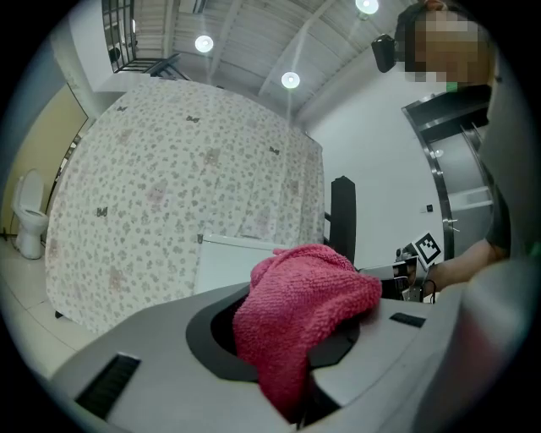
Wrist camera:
| the surface at (297, 218)/the surface at (172, 260) closer to camera | the surface at (172, 260) |
| lens-to-surface at (211, 146) distance | 26.2 inches |
| the surface at (177, 297) z-depth | 18.6 inches |
| depth difference (the surface at (329, 142) farther than the surface at (207, 216)) | 85.8 inches |
| the surface at (257, 257) distance from viewpoint | 18.6 inches |
